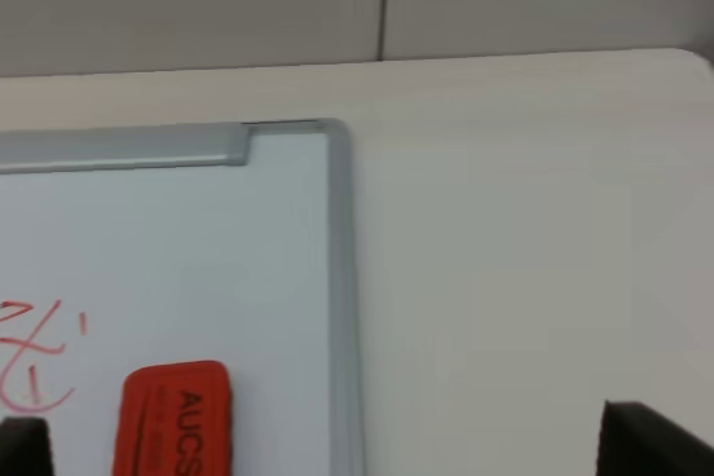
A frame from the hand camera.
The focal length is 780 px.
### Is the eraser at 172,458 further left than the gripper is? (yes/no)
Yes

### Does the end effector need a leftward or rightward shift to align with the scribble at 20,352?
left

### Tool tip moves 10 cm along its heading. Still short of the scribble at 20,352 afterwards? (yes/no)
Yes

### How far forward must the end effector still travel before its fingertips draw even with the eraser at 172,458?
About 21.7 cm.

